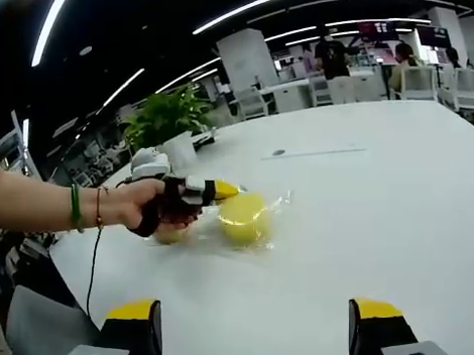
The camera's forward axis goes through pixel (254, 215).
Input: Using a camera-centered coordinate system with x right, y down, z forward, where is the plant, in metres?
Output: (-0.336, -0.348, 0.695)
